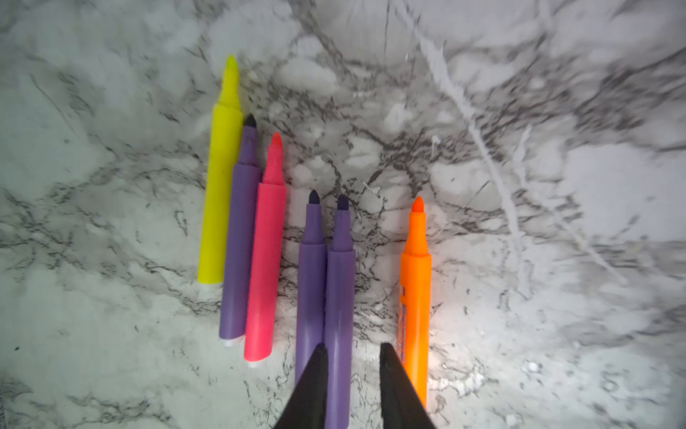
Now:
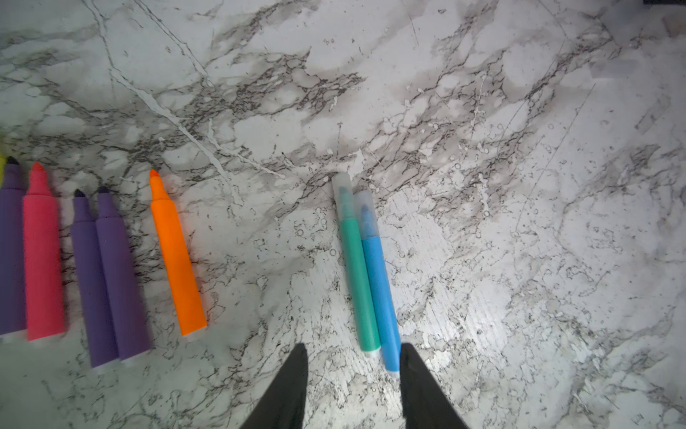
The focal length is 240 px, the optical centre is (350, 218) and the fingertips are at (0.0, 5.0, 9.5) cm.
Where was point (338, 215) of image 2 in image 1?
out of view
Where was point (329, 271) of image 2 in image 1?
out of view
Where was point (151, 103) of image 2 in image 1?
[437, 68]
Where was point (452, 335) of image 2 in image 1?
out of view
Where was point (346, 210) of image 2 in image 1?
out of view
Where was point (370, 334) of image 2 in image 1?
out of view
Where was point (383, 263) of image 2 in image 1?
out of view
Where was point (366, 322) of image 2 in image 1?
out of view
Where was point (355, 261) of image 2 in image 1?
out of view
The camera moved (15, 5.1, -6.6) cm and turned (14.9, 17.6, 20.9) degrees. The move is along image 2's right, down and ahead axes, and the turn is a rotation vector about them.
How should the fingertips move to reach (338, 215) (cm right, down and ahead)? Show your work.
Match in image 1: out of view, so can't triangulate
Depth by eye ≈ 19.3 cm
Right of the camera = (x - centre x) × depth / focal length = (338 - 350) × 19.3 / 240 = -1.0 cm
Down from the camera = (y - centre y) × depth / focal length = (215 - 218) × 19.3 / 240 = -0.2 cm
Offset = (right, down, depth) - fingertips = (-1.0, -0.2, 19.3) - (0.0, 5.0, 9.5) = (-1.0, -5.2, 9.8) cm
Would closing now pinch that exact spot? no
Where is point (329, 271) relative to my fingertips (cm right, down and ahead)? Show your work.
Match in image 1: out of view, so can't triangulate
Depth by eye ≈ 19.3 cm
Right of the camera ≈ -1.7 cm
Down from the camera ≈ 4.0 cm
Offset = (right, down, depth) - fingertips = (-1.7, 4.0, 19.3) - (0.0, 5.0, 9.5) = (-1.7, -1.0, 9.8) cm
Would closing now pinch that exact spot? no
